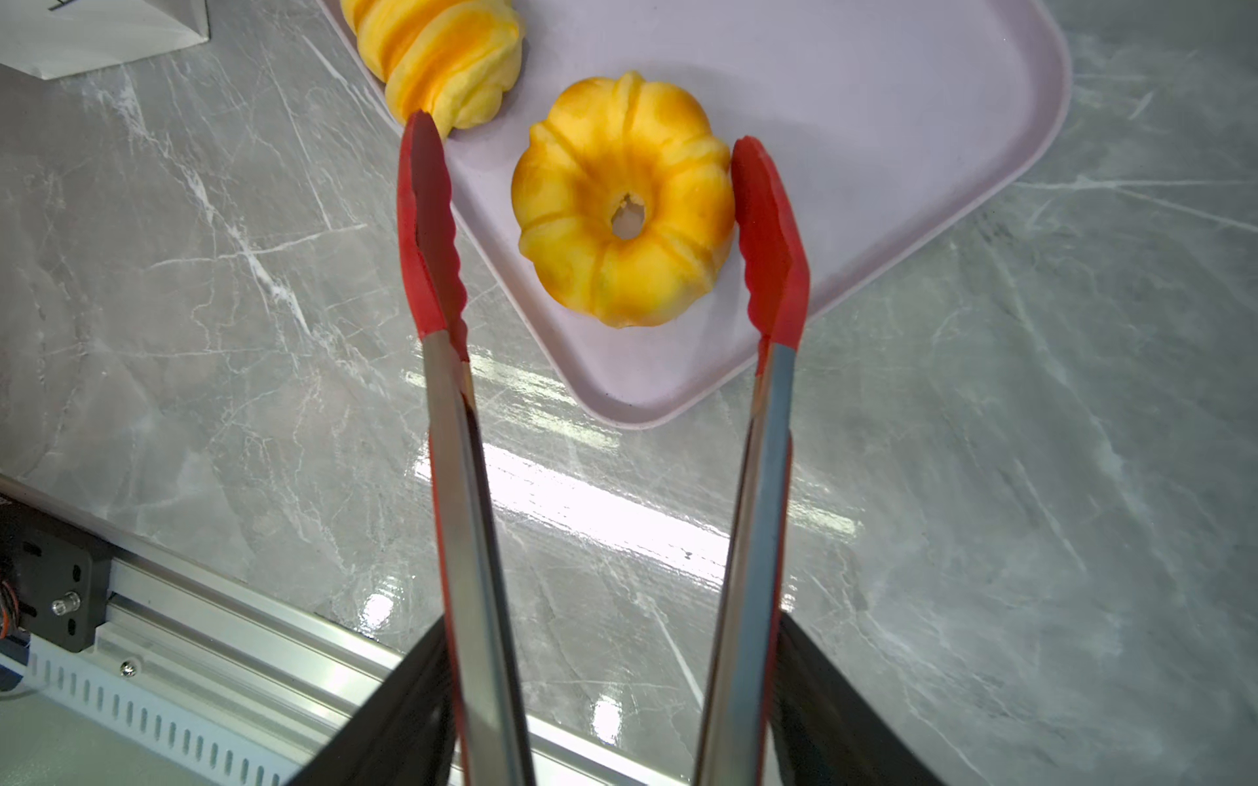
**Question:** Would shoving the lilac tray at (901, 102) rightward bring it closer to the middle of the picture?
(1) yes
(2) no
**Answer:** 2

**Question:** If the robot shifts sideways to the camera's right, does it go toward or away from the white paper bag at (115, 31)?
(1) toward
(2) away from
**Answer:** 2

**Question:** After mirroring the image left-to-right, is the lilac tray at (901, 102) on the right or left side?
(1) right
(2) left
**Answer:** 2

